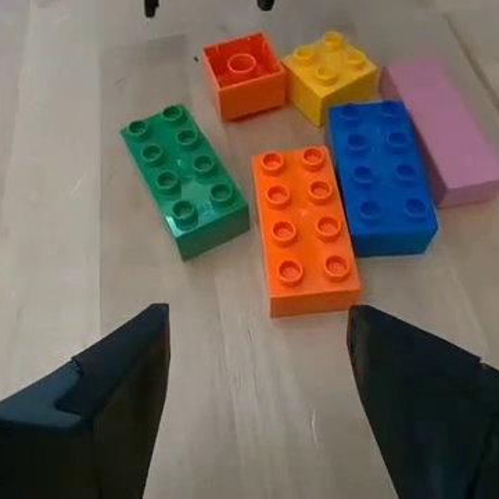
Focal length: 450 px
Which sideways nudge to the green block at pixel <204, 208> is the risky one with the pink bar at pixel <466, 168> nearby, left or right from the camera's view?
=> right
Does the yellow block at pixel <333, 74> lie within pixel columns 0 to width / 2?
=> no
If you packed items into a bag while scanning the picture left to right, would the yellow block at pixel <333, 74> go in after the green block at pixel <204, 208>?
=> yes
